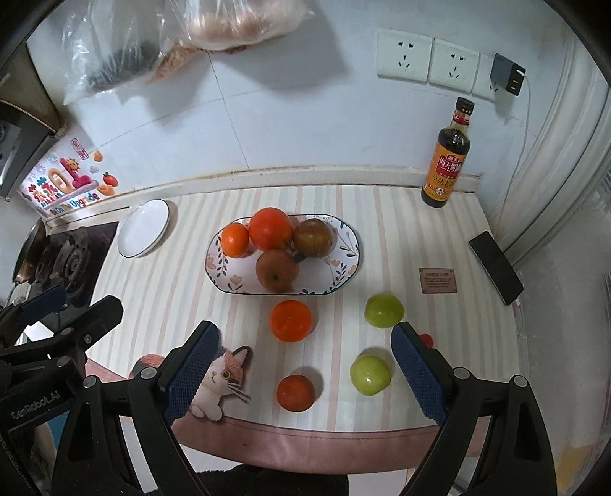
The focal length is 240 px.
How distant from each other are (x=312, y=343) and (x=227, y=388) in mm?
160

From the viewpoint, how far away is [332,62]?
0.889 feet

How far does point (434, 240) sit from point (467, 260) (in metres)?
0.082

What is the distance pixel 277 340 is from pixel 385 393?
0.191m

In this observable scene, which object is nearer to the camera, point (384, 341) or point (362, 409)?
point (362, 409)

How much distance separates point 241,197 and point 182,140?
0.633 ft

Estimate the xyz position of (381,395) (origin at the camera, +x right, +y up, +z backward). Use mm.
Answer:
(116, -204, -301)

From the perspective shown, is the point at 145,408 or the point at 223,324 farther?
the point at 223,324

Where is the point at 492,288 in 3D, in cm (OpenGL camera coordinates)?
(36.5, -5.7, -35.0)

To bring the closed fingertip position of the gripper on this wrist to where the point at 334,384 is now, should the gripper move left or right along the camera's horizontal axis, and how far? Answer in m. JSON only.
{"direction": "right", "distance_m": 0.043}

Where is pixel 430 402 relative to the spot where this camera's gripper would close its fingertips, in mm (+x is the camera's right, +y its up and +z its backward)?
(46, -16, 62)

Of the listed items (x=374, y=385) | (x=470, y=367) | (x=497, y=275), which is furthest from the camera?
(x=497, y=275)

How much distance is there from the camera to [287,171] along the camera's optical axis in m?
0.484

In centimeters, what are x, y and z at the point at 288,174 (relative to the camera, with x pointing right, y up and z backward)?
(-3.5, 18.4, -49.0)

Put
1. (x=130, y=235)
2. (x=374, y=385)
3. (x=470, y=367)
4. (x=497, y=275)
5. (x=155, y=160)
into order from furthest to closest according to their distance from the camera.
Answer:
(x=130, y=235)
(x=155, y=160)
(x=497, y=275)
(x=470, y=367)
(x=374, y=385)

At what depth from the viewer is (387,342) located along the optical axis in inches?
13.35

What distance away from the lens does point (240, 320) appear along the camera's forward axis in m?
0.383

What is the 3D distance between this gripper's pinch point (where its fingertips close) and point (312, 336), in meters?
0.244

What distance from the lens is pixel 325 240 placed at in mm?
378

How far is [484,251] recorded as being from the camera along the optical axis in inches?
14.88

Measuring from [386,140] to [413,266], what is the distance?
0.248 metres

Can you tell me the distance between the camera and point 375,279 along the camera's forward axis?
39.2cm

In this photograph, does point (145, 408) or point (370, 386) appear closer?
point (145, 408)

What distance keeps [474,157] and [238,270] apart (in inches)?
21.73

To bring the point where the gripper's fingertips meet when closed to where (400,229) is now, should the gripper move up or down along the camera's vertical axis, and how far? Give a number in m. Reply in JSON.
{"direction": "up", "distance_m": 0.096}

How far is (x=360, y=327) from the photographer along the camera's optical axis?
356 mm

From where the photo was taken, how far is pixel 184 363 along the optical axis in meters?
0.079
